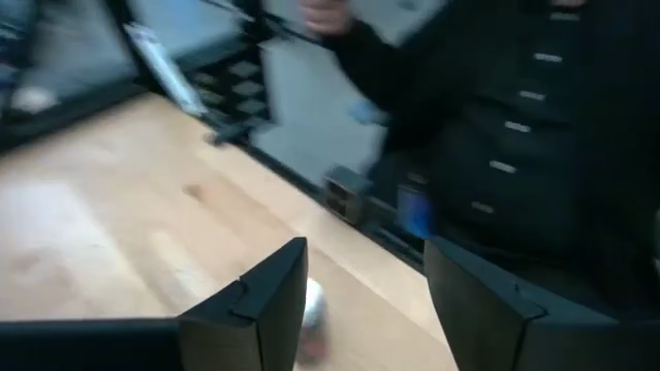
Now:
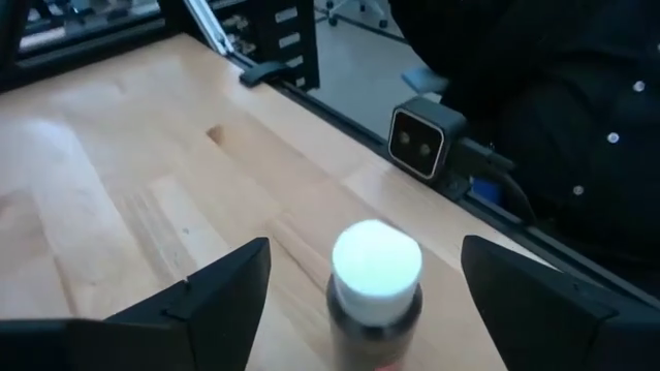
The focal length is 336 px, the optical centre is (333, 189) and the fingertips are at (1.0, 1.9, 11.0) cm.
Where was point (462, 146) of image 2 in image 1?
[369, 201]
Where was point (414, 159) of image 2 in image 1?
[341, 209]
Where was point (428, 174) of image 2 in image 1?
[350, 219]
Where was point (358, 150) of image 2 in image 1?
[304, 199]
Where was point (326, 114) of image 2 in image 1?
[280, 170]
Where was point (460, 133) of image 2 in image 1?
[366, 192]
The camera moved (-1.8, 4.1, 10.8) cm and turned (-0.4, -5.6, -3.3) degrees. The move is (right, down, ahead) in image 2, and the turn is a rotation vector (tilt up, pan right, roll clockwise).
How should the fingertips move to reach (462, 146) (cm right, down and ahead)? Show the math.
In image 1: (369, 201)
Lens distortion: small
With the camera's turn undone = (369, 201) rotated by (0.4, 5.6, 3.3) degrees = (402, 202)
Shift in x = 402 - 462 = -60 px
Pixels from centre = 402 - 333 = 69 px
Depth = (focal length · move right - pixels from centre · move ahead) / shift = (336 · (-1.8) - 69 · 10.8) / (-60) = (-604.8 - 745.2) / (-60) = -1350 / (-60) = 22.5 cm
Right of the camera = (x - centre x) · depth / focal length = (462 - 333) · 22.5 / 336 = 8.6 cm
Down from the camera = (y - centre y) · depth / focal length = (146 - 189) · 22.5 / 336 = -2.9 cm
Offset = (right, down, depth) - fingertips = (8.6, -2.9, 22.5) - (1.0, 1.9, 11.0) = (7.6, -4.8, 11.5) cm
Between the fingers? no
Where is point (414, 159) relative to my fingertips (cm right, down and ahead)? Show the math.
In image 1: (341, 209)
Lens distortion: small
With the camera's turn undone = (341, 209) rotated by (0.4, 5.6, 3.3) degrees = (373, 208)
Shift in y = 208 - 159 = 49 px
Pixels from centre = 208 - 189 = 19 px
Depth = (focal length · move down - pixels from centre · move ahead) / shift = (336 · 4.1 - 19 · 10.8) / 49 = (1377.6 - 205.2) / 49 = 1172.4 / 49 = 23.9 cm
Right of the camera = (x - centre x) · depth / focal length = (414 - 333) · 23.9 / 336 = 5.8 cm
Down from the camera = (y - centre y) · depth / focal length = (159 - 189) · 23.9 / 336 = -2.1 cm
Offset = (right, down, depth) - fingertips = (5.8, -2.1, 23.9) - (1.0, 1.9, 11.0) = (4.8, -4.0, 12.9) cm
Between the fingers? no
